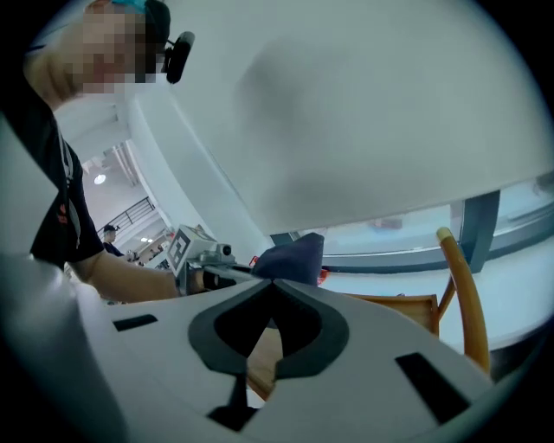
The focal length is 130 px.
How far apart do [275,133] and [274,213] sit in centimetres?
31.4

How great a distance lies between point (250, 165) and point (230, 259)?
395 mm

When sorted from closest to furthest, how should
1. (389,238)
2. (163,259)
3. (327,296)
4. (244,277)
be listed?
(327,296)
(244,277)
(389,238)
(163,259)

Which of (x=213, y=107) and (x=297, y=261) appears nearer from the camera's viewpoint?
(x=297, y=261)

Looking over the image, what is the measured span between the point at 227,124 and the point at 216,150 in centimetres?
16.7

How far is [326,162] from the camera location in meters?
0.323

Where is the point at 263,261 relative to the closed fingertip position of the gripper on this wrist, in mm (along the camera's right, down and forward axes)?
(-8, 5, 59)

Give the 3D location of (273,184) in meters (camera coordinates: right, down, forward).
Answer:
(-0.006, -0.124, 0.483)

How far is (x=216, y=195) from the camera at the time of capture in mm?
612

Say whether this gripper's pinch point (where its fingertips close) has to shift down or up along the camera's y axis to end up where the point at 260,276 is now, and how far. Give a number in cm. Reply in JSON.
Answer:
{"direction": "down", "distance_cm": 2.2}

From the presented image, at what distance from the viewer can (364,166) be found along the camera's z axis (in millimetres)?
270

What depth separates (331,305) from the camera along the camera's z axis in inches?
2.46

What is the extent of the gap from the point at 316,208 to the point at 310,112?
28.2 cm

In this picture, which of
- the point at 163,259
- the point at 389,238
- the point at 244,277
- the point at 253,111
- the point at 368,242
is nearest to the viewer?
the point at 244,277

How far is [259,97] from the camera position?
31.5cm

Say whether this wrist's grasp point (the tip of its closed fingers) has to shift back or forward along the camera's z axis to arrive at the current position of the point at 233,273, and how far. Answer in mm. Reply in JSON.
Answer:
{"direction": "forward", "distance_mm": 42}

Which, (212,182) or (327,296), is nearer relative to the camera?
(327,296)

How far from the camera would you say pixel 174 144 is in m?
0.502

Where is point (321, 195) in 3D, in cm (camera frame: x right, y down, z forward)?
(14.4, -6.9, 38.6)

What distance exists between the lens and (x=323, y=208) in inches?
16.05

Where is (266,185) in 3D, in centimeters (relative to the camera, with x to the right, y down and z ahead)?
(-3.4, -12.6, 50.6)

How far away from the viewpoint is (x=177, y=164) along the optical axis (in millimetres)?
505

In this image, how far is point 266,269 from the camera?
0.515 ft

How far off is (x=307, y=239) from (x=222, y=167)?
61.8 centimetres

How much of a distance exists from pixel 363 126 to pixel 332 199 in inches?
8.27

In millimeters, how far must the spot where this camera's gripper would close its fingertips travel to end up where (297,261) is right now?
52

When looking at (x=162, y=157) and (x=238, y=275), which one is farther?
(x=162, y=157)
